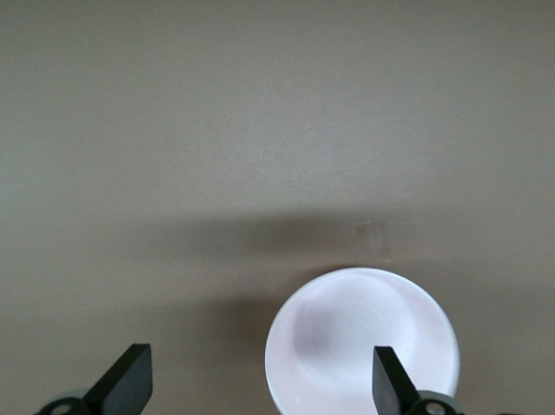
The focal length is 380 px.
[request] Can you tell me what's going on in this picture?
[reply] A shiny white bowl sits on a plain grey-brown surface, with two dark gripper fingers reaching in from the bottom edge.
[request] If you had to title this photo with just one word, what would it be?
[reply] Bowl
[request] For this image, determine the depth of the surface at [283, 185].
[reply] It's roughly 10.5 in from the lens.
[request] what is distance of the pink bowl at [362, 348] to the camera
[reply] It's about 10.6 in away.
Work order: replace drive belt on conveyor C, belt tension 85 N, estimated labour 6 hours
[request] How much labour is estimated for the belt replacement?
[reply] The estimated labour is 6 hours.
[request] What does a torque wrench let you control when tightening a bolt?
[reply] It lets you control how much turning force is applied to the bolt.
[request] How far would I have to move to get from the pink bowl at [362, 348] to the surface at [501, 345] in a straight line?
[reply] I'd say 4.0 in.
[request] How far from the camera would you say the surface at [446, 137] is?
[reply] The depth is 10.1 in.
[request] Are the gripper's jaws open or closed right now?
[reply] The jaws are open.
